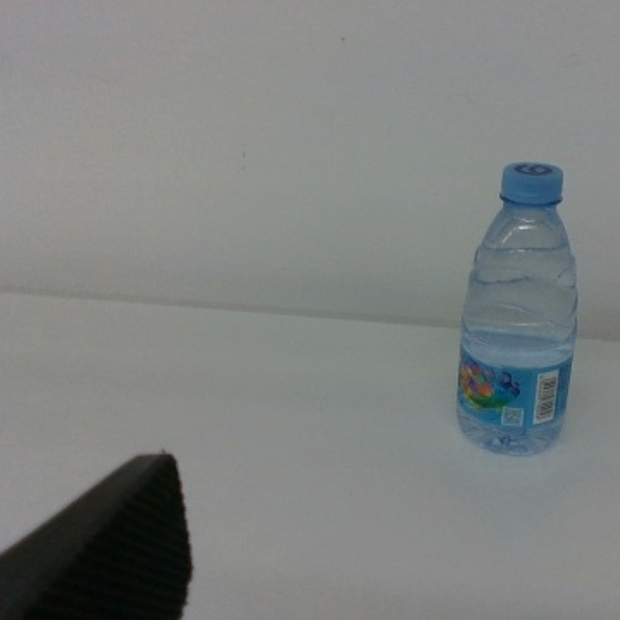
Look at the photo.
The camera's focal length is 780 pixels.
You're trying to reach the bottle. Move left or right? right
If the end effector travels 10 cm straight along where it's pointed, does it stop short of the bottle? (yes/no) yes
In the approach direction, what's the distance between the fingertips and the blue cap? 33.3 cm
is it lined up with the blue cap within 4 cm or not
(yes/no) no
